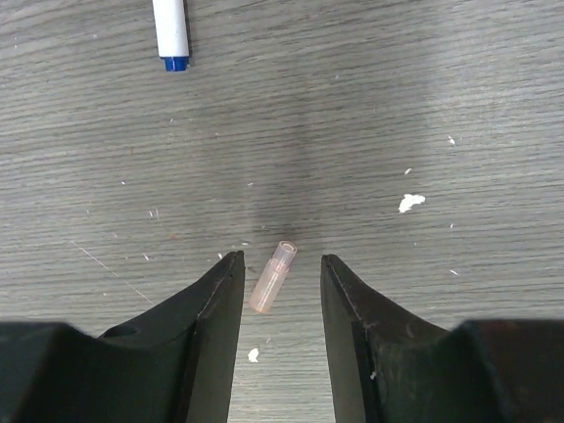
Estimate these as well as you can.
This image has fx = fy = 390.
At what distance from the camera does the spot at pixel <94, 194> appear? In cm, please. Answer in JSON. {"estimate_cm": 16.5}
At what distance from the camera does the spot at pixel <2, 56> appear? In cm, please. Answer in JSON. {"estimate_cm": 14.6}
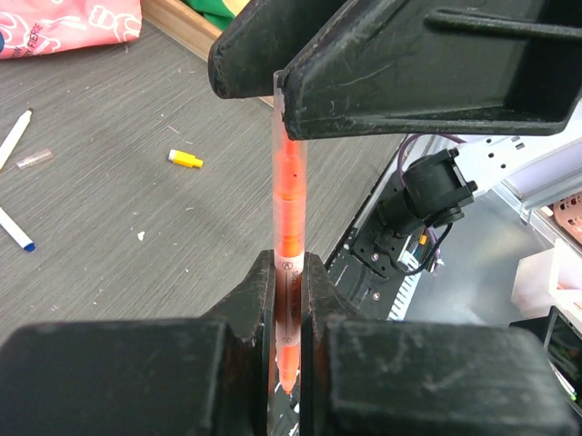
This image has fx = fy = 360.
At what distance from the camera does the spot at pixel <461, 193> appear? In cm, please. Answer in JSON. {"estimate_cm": 42.2}
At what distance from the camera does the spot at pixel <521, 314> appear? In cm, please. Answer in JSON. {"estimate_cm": 59.5}
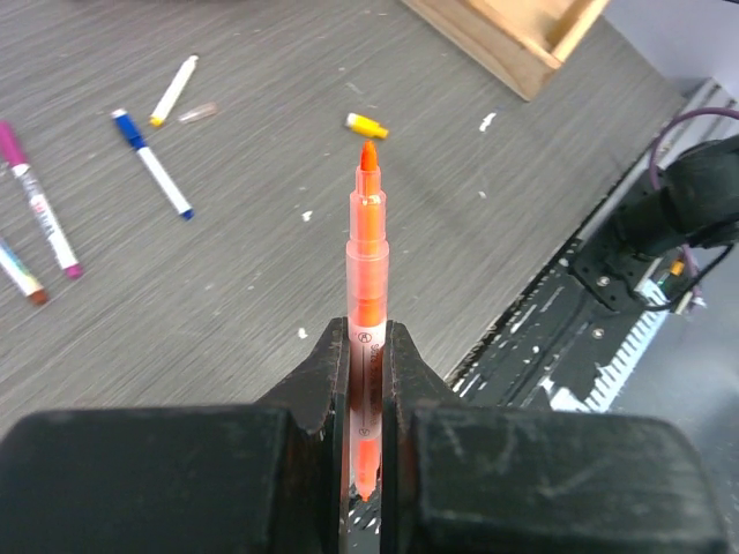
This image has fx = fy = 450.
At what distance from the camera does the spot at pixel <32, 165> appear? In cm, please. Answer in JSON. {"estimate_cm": 35.8}
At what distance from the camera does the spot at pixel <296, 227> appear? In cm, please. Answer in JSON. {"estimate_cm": 40.4}
